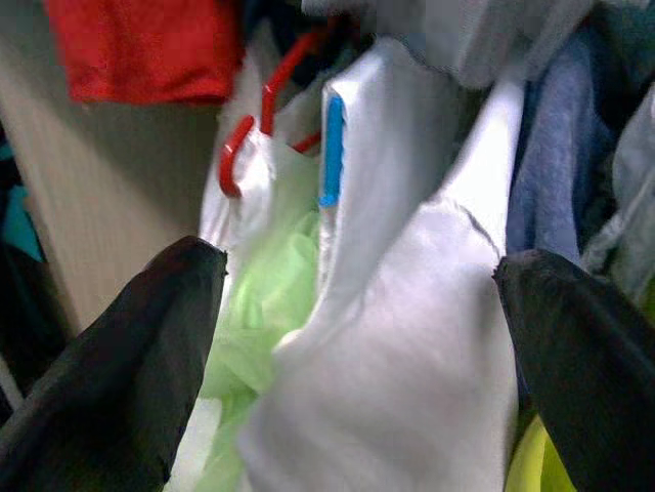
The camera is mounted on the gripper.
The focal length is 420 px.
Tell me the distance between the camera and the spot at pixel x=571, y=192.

0.122 metres

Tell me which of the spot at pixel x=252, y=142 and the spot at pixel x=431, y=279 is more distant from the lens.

the spot at pixel x=252, y=142

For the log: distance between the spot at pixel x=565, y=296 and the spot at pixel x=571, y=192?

0.062 metres

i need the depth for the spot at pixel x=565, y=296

0.074 metres

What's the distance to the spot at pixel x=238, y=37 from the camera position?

0.177 metres

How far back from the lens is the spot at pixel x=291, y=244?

0.217 metres

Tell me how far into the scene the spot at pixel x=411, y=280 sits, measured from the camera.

0.118 metres

